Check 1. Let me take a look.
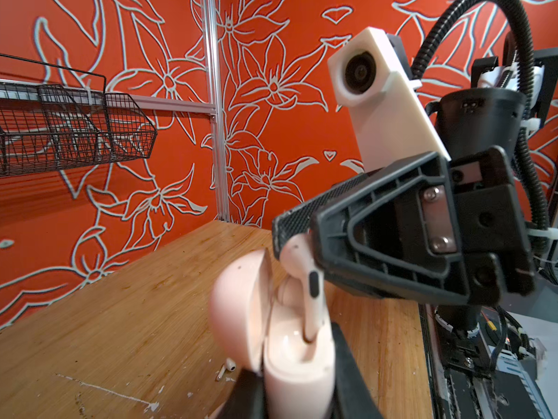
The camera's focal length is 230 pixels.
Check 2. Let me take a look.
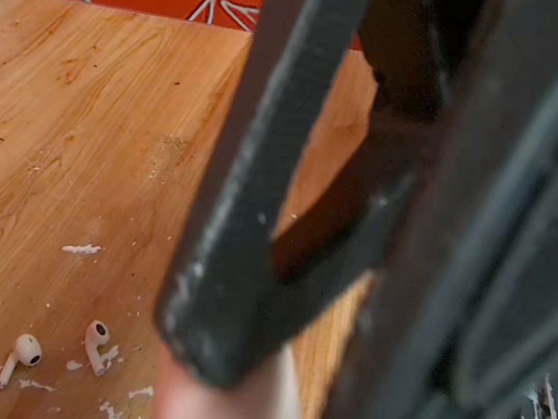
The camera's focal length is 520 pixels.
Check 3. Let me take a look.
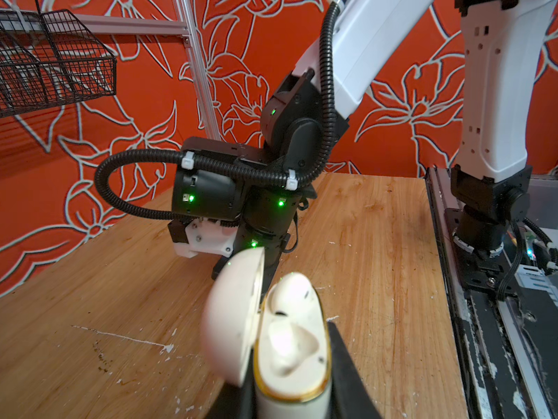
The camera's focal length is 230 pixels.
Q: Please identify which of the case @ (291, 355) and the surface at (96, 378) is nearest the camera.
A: The case @ (291, 355) is nearer.
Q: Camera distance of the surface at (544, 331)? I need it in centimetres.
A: Estimated at 27.1 cm.
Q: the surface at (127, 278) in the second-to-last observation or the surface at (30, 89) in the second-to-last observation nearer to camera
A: The closer one is the surface at (127, 278) in the second-to-last observation.
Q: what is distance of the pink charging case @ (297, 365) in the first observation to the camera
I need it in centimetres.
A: Estimated at 6.7 cm.
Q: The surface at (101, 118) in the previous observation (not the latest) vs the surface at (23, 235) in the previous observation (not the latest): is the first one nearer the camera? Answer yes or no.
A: No
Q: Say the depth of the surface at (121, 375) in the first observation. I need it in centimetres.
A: Looks like 37.0 cm.
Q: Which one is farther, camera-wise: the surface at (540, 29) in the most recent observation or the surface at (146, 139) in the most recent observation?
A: The surface at (146, 139) in the most recent observation.
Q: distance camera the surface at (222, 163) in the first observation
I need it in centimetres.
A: It's 95.6 cm away.
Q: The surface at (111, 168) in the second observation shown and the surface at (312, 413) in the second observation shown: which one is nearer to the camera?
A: The surface at (312, 413) in the second observation shown is closest.
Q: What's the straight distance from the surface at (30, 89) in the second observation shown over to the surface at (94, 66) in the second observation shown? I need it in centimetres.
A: About 7.8 cm.
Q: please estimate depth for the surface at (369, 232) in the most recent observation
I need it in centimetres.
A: 45.1 cm.
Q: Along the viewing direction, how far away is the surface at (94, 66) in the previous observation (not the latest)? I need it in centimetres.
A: 56.9 cm.
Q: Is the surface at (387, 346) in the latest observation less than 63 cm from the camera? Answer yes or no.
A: Yes
